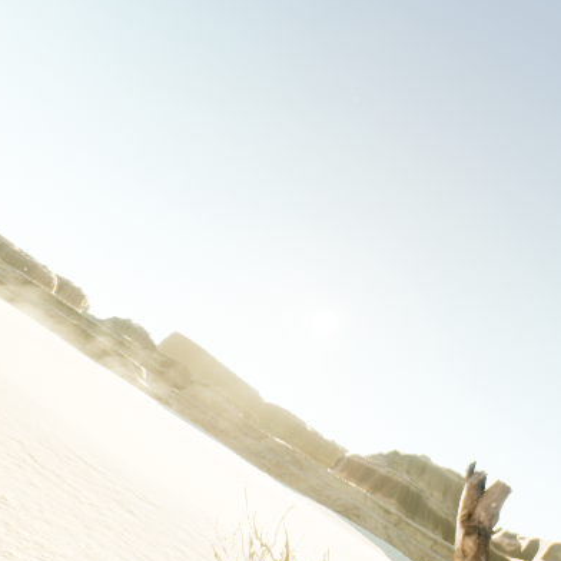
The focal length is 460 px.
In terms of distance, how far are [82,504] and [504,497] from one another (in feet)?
14.4

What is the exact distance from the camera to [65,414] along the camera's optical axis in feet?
33.4

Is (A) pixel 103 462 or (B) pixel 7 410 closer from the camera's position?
(B) pixel 7 410

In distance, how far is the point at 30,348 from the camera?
74.1 ft

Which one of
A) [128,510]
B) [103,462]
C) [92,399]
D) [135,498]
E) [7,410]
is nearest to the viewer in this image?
[128,510]

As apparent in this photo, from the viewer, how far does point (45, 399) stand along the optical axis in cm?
1038

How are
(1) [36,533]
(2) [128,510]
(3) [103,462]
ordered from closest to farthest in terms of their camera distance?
(1) [36,533] → (2) [128,510] → (3) [103,462]

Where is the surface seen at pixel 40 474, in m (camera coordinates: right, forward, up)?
(-2.71, 5.15, -2.24)

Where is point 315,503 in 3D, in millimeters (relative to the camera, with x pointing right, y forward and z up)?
(6164, 74490, -38496)

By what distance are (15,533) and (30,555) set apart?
30cm

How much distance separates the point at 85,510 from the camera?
488cm

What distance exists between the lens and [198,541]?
257 inches

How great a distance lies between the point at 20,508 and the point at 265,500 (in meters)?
22.3

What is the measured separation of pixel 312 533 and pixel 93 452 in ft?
59.6

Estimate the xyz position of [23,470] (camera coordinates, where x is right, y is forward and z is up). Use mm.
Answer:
(-2776, 4940, -2095)

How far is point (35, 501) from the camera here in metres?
4.27

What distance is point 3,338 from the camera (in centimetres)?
1864

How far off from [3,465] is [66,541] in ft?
4.51

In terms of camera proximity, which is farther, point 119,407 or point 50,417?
point 119,407

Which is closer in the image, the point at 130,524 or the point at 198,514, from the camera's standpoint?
the point at 130,524

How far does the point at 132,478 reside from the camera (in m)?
7.97

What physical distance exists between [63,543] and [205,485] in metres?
10.6

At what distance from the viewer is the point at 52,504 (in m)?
4.46
